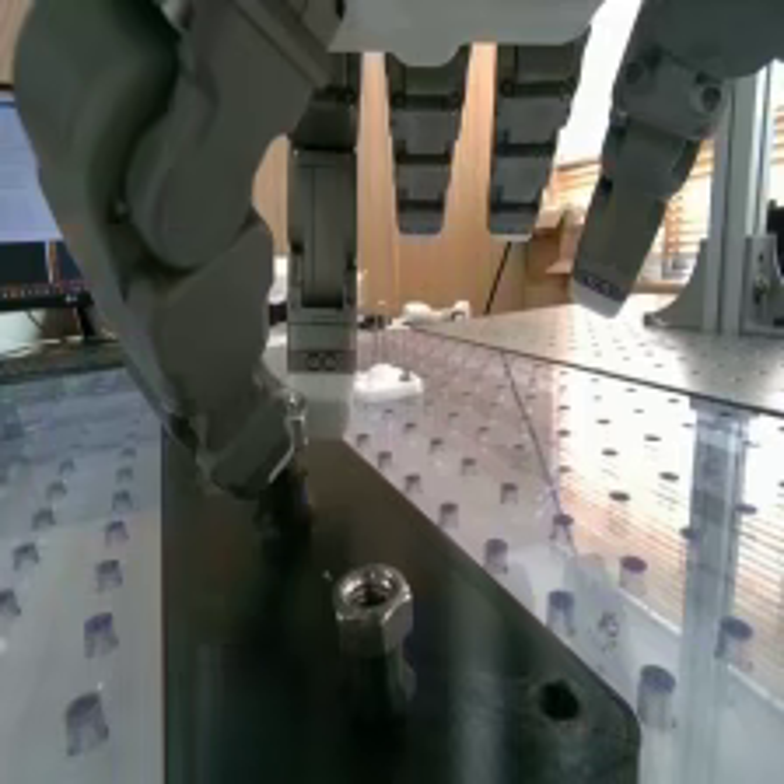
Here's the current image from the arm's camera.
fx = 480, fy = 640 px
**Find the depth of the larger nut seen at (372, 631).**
approx. 7.5 cm

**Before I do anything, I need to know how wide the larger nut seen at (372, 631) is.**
approx. 1.2 cm

